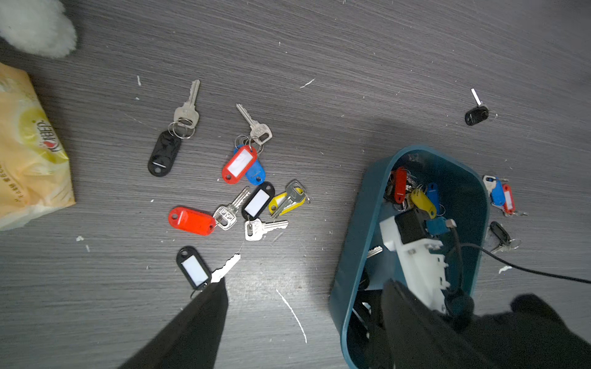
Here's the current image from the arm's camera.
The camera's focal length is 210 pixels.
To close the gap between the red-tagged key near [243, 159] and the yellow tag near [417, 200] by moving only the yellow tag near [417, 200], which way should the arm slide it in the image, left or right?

left

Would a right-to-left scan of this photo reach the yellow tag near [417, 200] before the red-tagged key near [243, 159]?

yes

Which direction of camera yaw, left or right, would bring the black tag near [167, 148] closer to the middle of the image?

left

